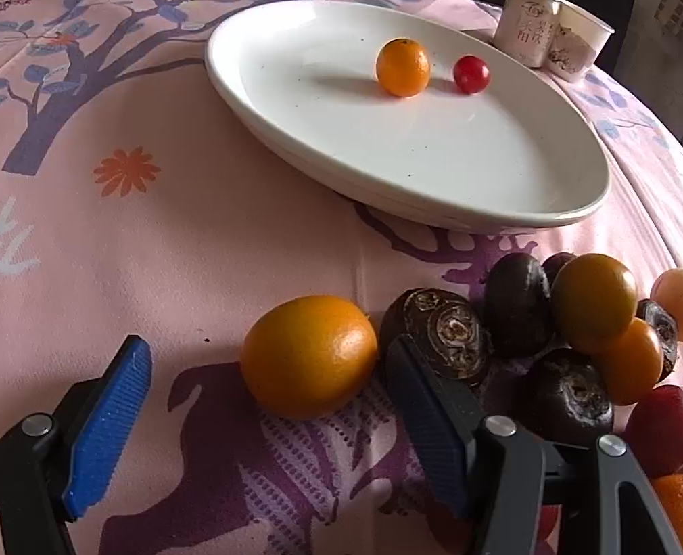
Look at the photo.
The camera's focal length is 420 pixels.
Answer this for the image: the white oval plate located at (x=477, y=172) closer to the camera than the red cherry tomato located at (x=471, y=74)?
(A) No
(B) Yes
B
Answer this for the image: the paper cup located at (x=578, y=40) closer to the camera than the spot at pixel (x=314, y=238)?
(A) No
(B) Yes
A
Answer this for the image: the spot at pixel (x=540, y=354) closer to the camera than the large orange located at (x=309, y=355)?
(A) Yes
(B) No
B
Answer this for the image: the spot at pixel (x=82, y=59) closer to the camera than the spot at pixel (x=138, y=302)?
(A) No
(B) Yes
A
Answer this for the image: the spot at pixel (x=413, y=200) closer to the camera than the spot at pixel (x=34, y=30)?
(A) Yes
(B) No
A
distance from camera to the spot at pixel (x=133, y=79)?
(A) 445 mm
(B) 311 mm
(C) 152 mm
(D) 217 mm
D
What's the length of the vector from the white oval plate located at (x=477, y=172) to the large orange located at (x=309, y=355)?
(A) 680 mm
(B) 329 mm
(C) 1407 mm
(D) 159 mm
D
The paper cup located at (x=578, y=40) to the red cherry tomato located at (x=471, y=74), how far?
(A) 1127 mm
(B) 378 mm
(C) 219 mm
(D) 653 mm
C
